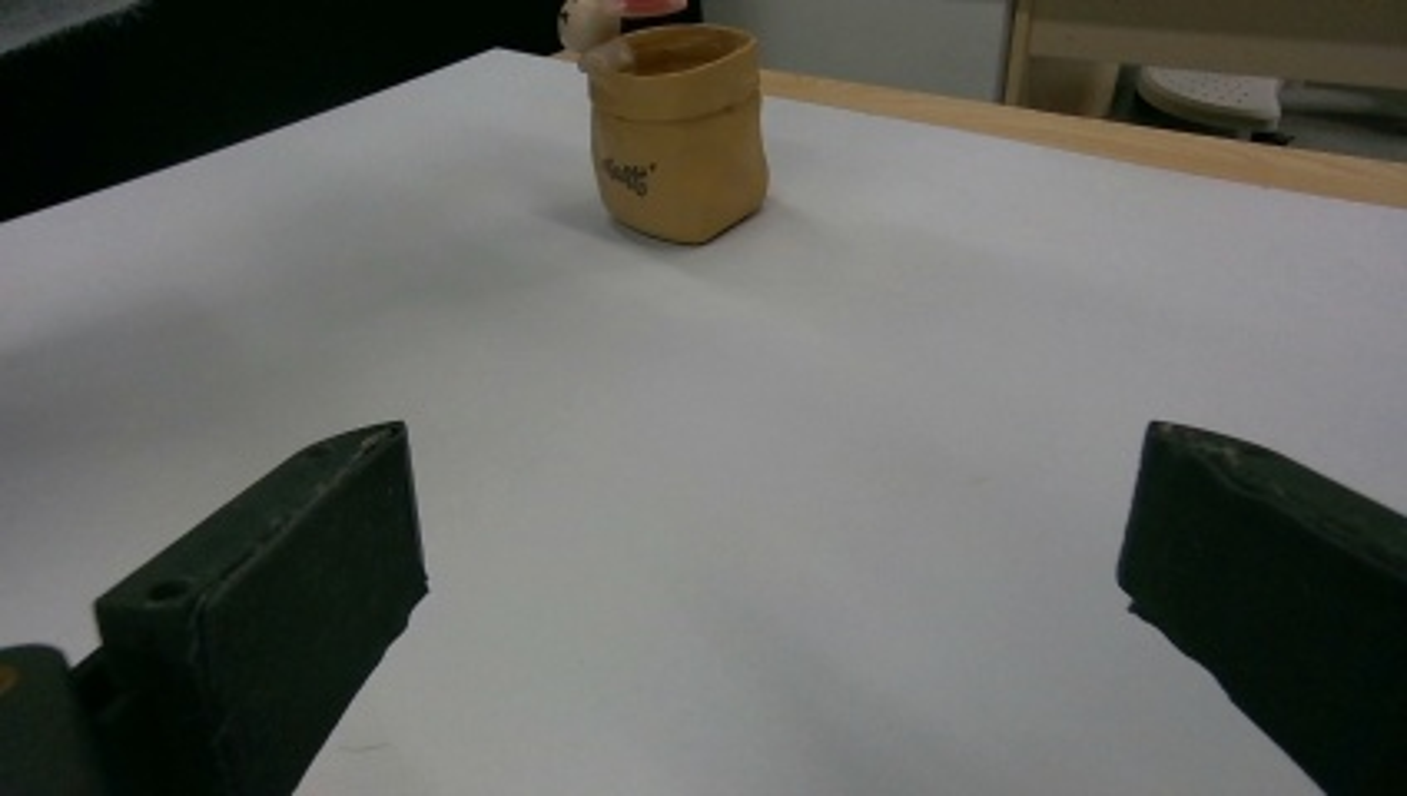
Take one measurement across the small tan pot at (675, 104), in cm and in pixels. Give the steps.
Physical size ~ 7.5 cm
Opposite edges: (591, 142), (756, 126)
Size in pixels = sqrt((756 - 591)**2 + (142 - 126)**2) = 166 px
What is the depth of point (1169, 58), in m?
1.198
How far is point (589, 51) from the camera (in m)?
0.304
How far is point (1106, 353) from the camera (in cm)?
24.2
